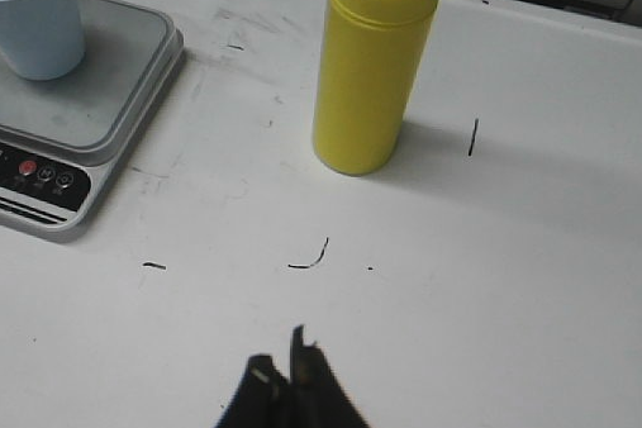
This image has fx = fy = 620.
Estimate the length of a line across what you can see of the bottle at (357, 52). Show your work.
Real span ≈ 5.8 cm
Opposite edges: (321, 48), (418, 61)
Apparent span = √((418 − 321)² + (61 − 48)²) = 98 px
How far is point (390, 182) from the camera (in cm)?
46.3
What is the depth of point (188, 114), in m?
0.49
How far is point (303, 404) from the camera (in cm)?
9.2
